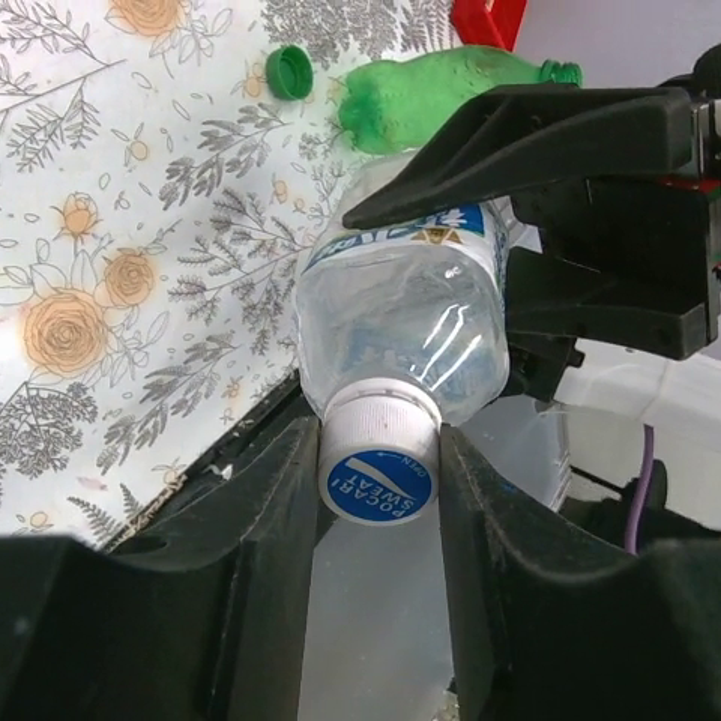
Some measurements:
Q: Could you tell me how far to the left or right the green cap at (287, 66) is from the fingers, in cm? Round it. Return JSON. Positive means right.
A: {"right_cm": -6}
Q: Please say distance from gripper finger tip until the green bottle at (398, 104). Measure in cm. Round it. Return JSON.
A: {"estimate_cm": 30}
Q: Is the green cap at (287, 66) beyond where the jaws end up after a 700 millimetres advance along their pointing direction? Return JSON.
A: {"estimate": false}
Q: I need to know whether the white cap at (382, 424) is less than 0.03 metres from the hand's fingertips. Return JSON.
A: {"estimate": true}
